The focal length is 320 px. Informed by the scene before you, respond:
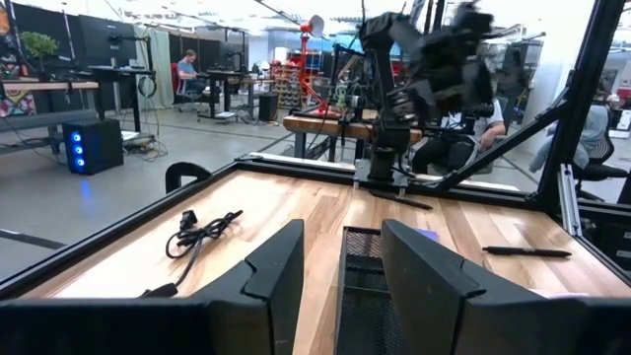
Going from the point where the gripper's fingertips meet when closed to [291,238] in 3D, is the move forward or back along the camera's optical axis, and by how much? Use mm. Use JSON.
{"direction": "back", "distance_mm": 21}

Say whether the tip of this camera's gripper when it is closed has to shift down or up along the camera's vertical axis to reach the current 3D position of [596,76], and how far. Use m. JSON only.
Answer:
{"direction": "up", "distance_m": 0.215}

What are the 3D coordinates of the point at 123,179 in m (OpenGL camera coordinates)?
(-1.848, 0.002, -3.024)

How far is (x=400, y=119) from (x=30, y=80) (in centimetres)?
339.1

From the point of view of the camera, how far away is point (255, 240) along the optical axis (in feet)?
1.636

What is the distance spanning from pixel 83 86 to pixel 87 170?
33.14 inches

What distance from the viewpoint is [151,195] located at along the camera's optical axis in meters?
2.717

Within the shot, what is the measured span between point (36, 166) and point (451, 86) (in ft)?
13.456

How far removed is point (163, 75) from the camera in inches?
195.06

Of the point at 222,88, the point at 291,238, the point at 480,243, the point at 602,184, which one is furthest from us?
the point at 222,88

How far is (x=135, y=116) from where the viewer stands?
4168 mm

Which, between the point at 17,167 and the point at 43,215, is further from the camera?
the point at 17,167

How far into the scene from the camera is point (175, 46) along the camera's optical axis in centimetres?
502.3

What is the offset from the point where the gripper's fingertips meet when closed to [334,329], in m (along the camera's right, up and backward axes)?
(0.008, -0.137, -0.223)

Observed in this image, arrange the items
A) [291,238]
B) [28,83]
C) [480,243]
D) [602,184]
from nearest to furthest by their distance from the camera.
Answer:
1. [291,238]
2. [480,243]
3. [28,83]
4. [602,184]

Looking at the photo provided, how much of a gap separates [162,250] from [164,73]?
532.2 cm

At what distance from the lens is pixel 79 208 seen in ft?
7.845

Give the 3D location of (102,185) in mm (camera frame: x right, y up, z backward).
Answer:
(-1928, -51, -2833)

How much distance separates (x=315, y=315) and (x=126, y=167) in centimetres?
364.2

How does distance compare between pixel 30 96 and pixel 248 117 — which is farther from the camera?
pixel 248 117

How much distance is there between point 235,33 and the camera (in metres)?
5.054

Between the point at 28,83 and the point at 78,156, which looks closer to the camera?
the point at 28,83

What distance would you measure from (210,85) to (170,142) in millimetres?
1612

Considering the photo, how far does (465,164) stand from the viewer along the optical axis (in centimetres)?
74.7

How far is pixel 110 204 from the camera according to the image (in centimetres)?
250.0

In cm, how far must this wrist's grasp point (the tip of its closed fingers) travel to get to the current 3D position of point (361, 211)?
53.1

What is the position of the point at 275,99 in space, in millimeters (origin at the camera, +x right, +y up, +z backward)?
(-712, 1372, -5411)
